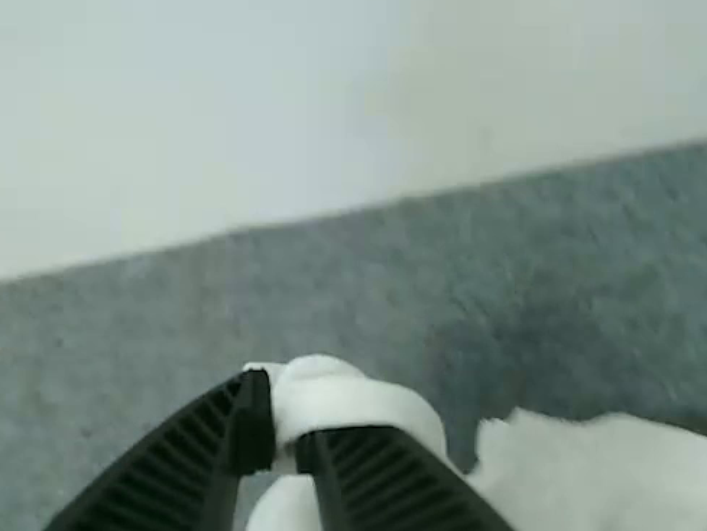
In camera coordinates, the spot at pixel (693, 301) has a depth of 35.6 centimeters.
The estimated depth of the spot at pixel (485, 339) from the camera is 36.3 centimeters.
The pale wall seen at (291, 61) lies at a distance from the spot at pixel (693, 301) of about 24.5 centimeters.
Between the spot at pixel (378, 214) and the spot at pixel (185, 65), the lens is nearest to the spot at pixel (185, 65).
From where the picture was taken, the spot at pixel (188, 502) is about 9.3 centimeters away.
Along the camera's viewing axis, the pale wall seen at (291, 61) is 33.4 centimeters out.
The spot at pixel (626, 269) has a depth from the camera of 37.2 centimeters.
